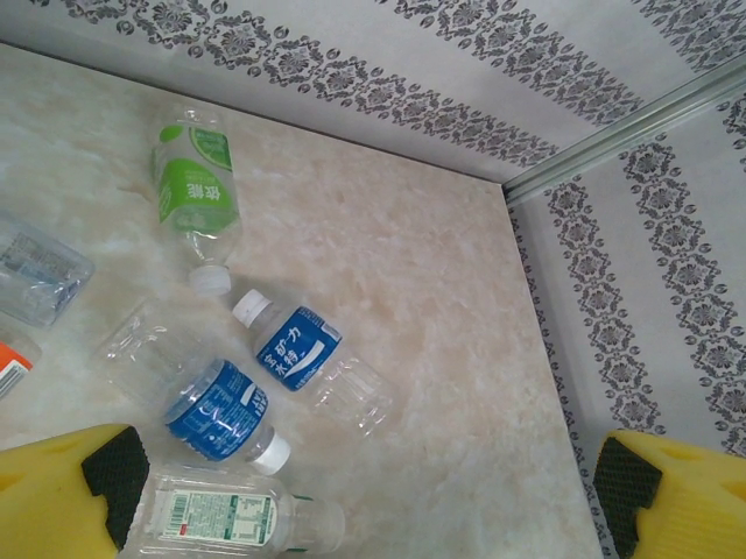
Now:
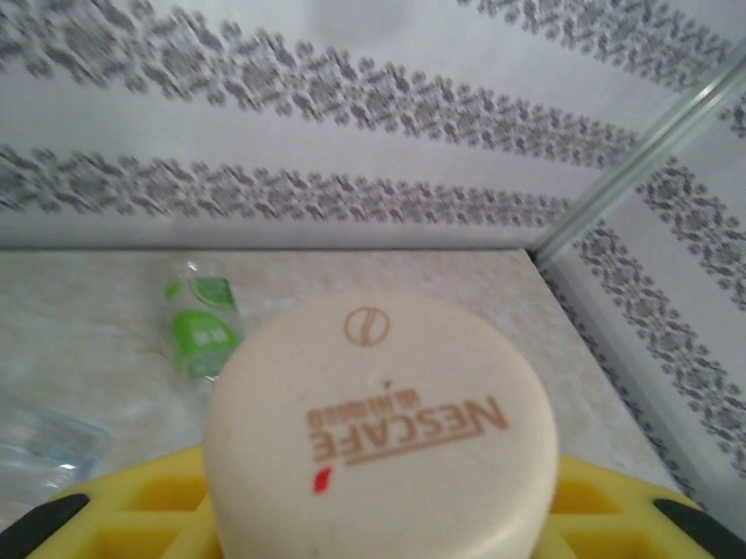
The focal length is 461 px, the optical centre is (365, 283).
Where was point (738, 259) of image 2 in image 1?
[681, 243]
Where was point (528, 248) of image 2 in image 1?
[504, 184]
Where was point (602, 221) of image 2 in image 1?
[578, 177]
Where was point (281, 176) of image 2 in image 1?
[301, 43]
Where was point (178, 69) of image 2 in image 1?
out of view
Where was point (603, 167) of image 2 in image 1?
[599, 124]
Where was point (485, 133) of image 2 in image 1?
[511, 57]
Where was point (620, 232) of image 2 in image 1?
[591, 191]
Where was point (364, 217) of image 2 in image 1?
[367, 110]
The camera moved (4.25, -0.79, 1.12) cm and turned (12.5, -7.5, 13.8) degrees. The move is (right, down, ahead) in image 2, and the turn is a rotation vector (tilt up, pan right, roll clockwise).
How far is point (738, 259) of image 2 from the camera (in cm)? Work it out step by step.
Same point in image 1: (681, 243)
Lens distortion: small
Corrected for the turn = (681, 243) rotated by (-12.5, 7.5, -13.8) degrees = (764, 255)
Parallax in x = 764 − 738 = 26 px
Pixels from centre = 764 − 365 = 399 px
Depth = (focal length × move right − pixels from centre × move ahead) / parallax = (461 × 4.25 − 399 × 1.12) / 26 = (1959.25 − 446.88) / 26 = 1512.37 / 26 = 58.2 cm
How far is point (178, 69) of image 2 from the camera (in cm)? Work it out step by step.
Same point in image 1: out of view, so can't triangulate
Depth ≈ 34.3 cm
